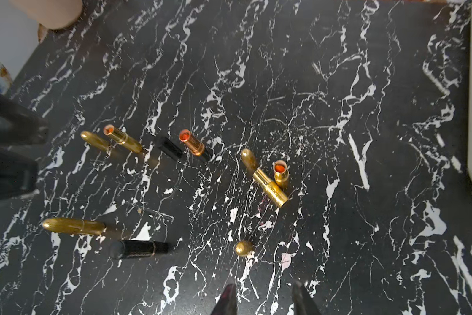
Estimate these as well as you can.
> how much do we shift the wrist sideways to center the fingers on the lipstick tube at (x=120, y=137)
Just about 22.2 cm left.
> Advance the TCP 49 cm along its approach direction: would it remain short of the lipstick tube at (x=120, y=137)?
No.
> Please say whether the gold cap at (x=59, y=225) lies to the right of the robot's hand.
No.
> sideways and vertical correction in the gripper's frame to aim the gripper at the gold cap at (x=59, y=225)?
It's 26.1 cm left and 7.2 cm down.
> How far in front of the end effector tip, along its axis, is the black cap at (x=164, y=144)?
About 22.0 cm.
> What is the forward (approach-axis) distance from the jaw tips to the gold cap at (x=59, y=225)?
Estimated 13.6 cm.
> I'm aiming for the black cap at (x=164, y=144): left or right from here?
Left, that's it.
